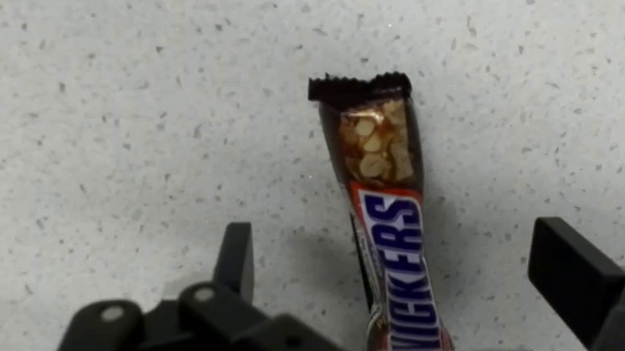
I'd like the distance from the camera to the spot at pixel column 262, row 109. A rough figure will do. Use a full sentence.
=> In camera coordinates, the spot at pixel column 262, row 109 has a depth of 18 centimetres.
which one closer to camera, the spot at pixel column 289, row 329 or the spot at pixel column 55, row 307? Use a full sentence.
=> Out of the spot at pixel column 289, row 329 and the spot at pixel column 55, row 307, closest to the camera is the spot at pixel column 289, row 329.
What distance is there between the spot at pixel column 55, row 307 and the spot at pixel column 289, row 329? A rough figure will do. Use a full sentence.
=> The distance separating the spot at pixel column 55, row 307 and the spot at pixel column 289, row 329 is roughly 15 centimetres.
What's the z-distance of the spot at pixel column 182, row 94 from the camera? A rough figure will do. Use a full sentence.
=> The depth of the spot at pixel column 182, row 94 is 18 centimetres.
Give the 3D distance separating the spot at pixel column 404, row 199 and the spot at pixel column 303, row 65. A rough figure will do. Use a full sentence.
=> The straight-line distance between the spot at pixel column 404, row 199 and the spot at pixel column 303, row 65 is 6 centimetres.
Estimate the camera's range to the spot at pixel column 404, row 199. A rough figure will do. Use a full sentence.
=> In this image, the depth of the spot at pixel column 404, row 199 is roughly 17 centimetres.
